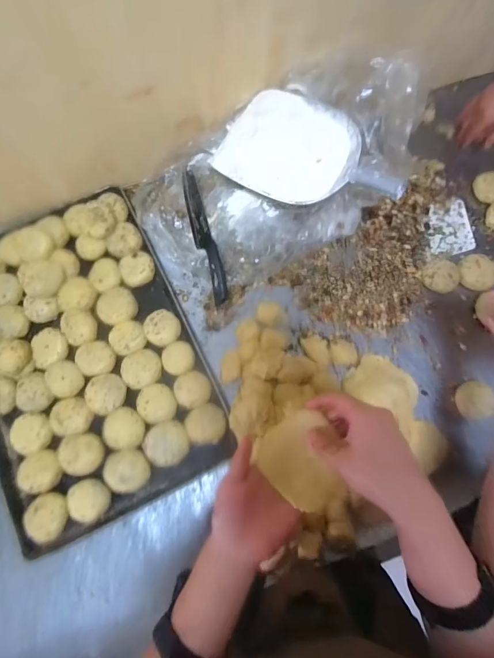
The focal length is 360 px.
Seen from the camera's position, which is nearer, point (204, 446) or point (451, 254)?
point (204, 446)

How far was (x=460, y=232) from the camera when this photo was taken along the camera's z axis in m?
0.713

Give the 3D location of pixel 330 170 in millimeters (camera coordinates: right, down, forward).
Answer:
(141, -267, 610)

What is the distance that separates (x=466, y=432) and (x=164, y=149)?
74.5cm

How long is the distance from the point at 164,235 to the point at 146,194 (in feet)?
0.418

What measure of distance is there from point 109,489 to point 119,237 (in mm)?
457

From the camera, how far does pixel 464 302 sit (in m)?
0.681

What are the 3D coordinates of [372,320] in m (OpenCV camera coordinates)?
(0.233, -0.015, 0.671)

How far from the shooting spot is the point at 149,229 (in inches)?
27.19

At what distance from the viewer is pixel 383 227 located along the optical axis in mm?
714

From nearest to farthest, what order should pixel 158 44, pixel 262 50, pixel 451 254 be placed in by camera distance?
pixel 158 44 < pixel 262 50 < pixel 451 254

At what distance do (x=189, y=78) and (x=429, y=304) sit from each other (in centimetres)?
56.6

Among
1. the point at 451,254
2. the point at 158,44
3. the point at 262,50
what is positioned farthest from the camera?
the point at 451,254

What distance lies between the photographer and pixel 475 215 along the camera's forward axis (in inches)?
28.22

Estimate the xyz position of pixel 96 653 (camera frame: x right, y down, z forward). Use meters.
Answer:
(-0.236, 0.509, 0.569)

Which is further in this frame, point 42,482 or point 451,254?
point 451,254

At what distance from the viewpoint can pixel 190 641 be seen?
1.108 feet

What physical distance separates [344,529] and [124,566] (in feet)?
1.191

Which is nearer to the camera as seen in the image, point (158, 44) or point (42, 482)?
point (158, 44)

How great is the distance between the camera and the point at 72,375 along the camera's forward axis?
0.636m

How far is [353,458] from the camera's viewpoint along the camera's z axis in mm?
347

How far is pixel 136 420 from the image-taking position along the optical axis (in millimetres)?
622

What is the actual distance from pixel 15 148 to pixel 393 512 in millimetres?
738
